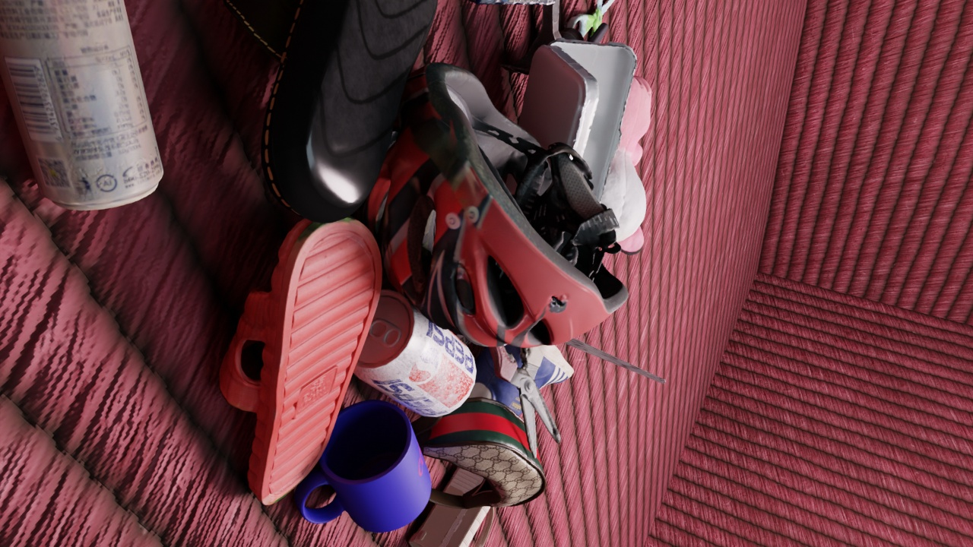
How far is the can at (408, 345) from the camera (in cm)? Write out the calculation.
Opposite edges: (369, 330), (470, 392)
True size parallel to the image plane ≈ 10.2 cm
Size in the image = √((470 − 369)² + (392 − 330)²) = 119 px
Focal length ≈ 700 px
Distance = focal length × true size / size in the image = 700 × 10.2 / 119 = 60.0 cm
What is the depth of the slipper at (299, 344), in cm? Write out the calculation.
Opposite edges: (359, 220), (253, 493)
True size parallel to the image plane ≈ 20.1 cm
Size in the image = √((359 − 253)² + (493 − 220)²) = 293 px
Distance = focal length × true size / size in the image = 700 × 20.1 / 293 = 48.0 cm
